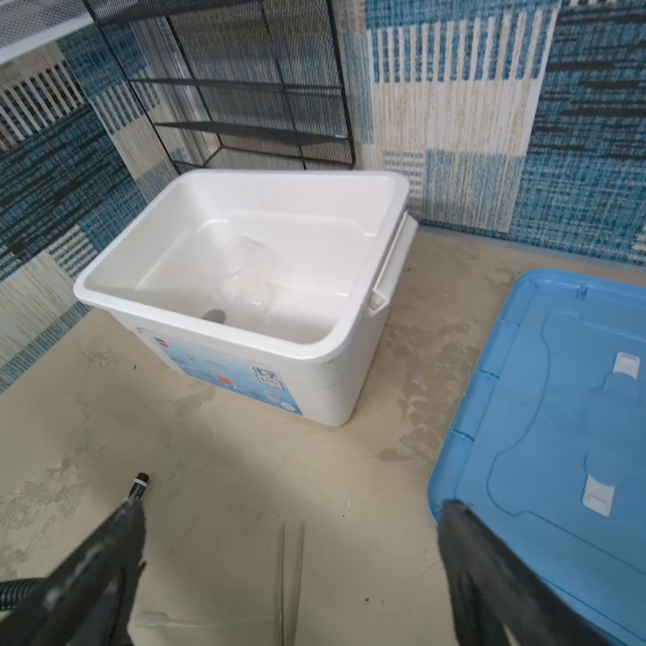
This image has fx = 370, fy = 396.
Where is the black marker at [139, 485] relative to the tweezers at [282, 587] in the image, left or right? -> Left
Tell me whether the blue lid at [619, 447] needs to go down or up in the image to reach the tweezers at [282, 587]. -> Down
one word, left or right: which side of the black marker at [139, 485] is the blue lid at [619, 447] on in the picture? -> Right
